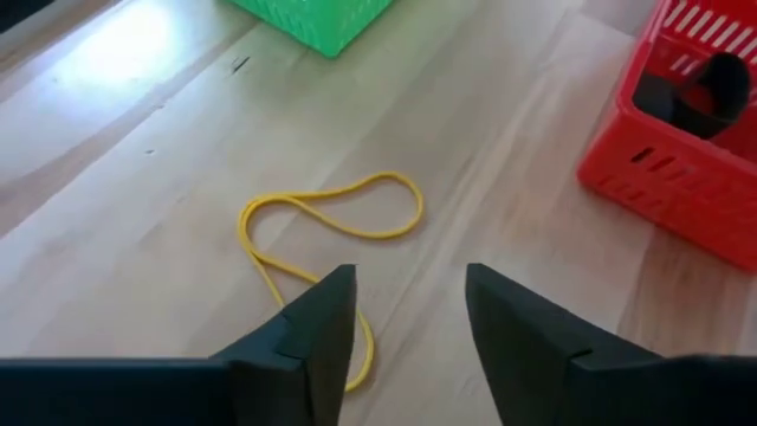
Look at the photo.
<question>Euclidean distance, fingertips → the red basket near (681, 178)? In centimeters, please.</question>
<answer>It's 10.4 centimeters.</answer>
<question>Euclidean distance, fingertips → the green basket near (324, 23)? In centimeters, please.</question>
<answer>It's 12.6 centimeters.</answer>
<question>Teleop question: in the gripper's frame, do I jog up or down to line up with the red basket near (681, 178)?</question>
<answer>Shift up.</answer>
